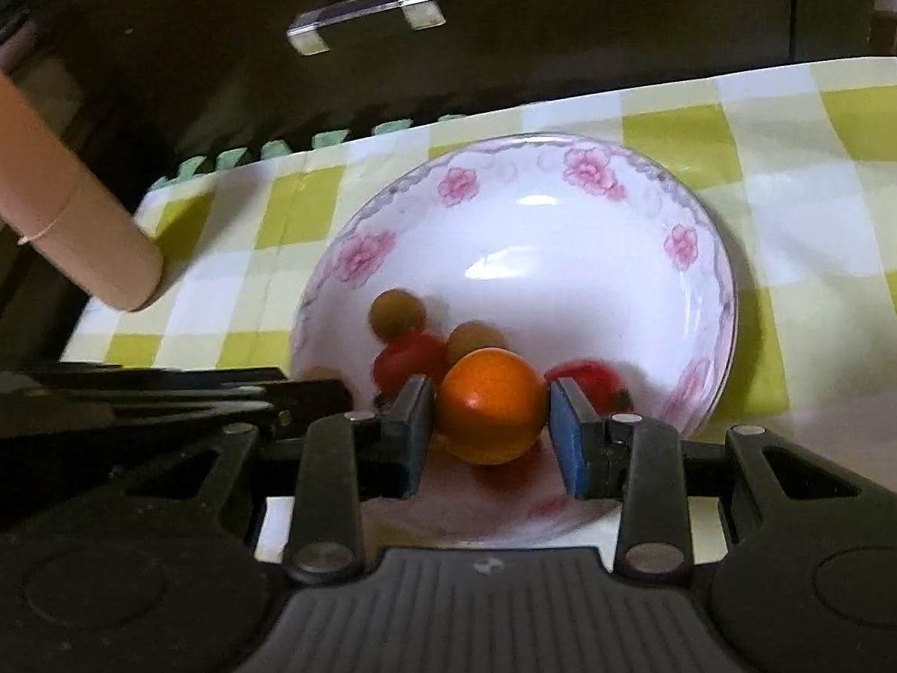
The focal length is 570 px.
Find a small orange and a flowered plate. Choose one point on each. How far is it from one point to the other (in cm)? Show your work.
Small orange: at (493, 401), depth ≈ 13.4 cm
Flowered plate: at (565, 241), depth ≈ 25.3 cm
Offset in the image plane ≈ 5.4 cm
Depth offset = 25.3 − 13.4 = 11.9 cm
Total distance = √(offset in the image plane² + depth offset²) = √(5.4² + 11.9²) = 13.1 cm
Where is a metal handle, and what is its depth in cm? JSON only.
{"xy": [405, 8], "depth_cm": 26.6}
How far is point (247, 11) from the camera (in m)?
0.295
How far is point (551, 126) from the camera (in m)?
0.304
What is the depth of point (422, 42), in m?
0.302
